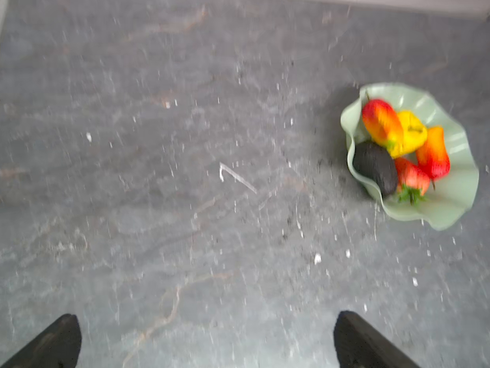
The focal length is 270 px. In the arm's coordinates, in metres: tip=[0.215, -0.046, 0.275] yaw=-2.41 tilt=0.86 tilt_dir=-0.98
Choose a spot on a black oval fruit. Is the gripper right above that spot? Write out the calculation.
Black oval fruit: pixel (372, 160)
Where the gripper would land: (174, 307)
Offset right in the image: about 0.295 m
Offset up in the image: about 0.194 m
Image right, in the arm's axes = (cos(yaw), sin(yaw)) = (cos(-2.41), sin(-2.41)) = (-0.744, -0.668)
Image up, in the arm's axes = (-sin(yaw), cos(yaw)) = (0.668, -0.744)
Move = offset right * image right + offset up * image up = 0.295 * (-0.744, -0.668) + 0.194 * (0.668, -0.744) = (-0.090, -0.341) m
Goal = tip + move = (0.215, -0.046) + (-0.090, -0.341) = (0.125, -0.387) m
Length of the move = sqrt((-0.090)^2 + (-0.341)^2) = 0.353 m
Lined up (within 0.02 m)? 0.353 >= 0.02, so no
